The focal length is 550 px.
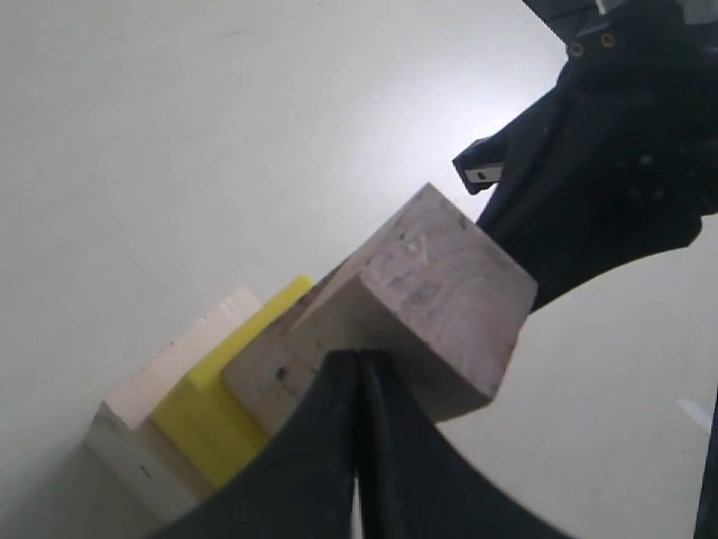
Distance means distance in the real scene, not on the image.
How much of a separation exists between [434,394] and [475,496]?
0.173 feet

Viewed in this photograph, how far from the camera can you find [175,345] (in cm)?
24.1

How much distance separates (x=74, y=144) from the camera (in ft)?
1.15

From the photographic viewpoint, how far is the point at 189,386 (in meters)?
0.18

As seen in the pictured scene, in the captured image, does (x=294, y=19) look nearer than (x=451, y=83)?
Yes

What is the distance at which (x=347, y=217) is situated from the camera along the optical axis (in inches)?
16.95

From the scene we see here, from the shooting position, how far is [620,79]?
7.10 inches

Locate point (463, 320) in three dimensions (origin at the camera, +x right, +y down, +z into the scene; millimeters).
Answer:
(23, 17, 120)

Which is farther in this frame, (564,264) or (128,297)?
(128,297)

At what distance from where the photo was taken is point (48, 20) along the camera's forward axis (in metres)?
0.38

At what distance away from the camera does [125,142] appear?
367 millimetres

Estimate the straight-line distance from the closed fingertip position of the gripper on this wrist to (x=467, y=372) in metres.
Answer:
0.02

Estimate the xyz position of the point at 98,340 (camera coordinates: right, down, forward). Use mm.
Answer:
(-140, 52, 302)

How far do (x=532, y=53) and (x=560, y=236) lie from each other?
0.61 meters

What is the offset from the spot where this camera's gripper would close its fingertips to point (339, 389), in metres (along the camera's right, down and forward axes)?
(-0.005, -0.007, -0.023)

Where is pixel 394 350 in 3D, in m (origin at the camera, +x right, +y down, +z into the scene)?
(0.008, 0.023, 0.119)

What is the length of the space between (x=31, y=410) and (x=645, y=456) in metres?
0.45

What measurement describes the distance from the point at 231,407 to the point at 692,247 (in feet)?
2.19

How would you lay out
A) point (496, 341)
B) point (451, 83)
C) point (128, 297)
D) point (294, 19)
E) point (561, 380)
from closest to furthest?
point (496, 341)
point (128, 297)
point (561, 380)
point (294, 19)
point (451, 83)

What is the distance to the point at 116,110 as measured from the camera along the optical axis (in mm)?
375

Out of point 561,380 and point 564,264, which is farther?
point 561,380

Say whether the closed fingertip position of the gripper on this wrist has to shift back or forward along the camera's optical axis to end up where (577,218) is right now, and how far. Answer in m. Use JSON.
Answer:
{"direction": "forward", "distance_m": 0.057}

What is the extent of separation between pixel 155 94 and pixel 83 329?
0.18 m

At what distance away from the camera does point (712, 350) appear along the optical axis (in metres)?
0.59

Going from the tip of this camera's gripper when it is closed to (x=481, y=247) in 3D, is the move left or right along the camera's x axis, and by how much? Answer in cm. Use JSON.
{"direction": "right", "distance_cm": 2.8}

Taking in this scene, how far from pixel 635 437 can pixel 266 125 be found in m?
0.40

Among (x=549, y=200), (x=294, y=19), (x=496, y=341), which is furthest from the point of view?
(x=294, y=19)
